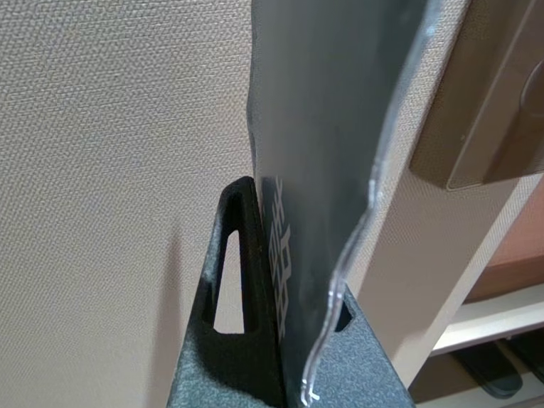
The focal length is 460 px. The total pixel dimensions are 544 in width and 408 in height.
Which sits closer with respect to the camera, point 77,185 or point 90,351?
point 77,185

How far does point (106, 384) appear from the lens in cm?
24.1

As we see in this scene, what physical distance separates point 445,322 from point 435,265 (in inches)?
3.36

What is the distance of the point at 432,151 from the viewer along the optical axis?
20.6cm

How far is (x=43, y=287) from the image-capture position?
181 millimetres

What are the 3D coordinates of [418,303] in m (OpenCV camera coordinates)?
(0.096, 0.066, 0.317)

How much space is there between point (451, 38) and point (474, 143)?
0.046 meters

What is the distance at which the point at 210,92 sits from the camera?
157 millimetres

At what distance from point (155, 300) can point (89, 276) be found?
0.037m

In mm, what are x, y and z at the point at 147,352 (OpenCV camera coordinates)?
(-67, 80, 238)

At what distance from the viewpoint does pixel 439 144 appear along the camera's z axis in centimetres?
20.2

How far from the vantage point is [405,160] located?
0.215 m

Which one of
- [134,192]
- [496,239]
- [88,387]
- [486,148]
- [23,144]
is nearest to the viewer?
[23,144]

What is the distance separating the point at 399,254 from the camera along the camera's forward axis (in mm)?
270

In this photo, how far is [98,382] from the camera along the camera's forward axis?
238 mm

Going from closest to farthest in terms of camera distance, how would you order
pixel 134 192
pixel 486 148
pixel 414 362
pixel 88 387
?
pixel 134 192, pixel 486 148, pixel 88 387, pixel 414 362

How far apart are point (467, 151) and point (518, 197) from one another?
0.312 ft

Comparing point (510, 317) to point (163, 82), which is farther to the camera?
point (510, 317)

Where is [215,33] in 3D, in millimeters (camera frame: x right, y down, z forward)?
(-18, -54, 145)

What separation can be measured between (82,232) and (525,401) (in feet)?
3.628

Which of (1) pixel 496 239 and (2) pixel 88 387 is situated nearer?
(2) pixel 88 387

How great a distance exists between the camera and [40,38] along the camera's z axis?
0.409 ft

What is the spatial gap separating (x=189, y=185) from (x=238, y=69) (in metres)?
0.049
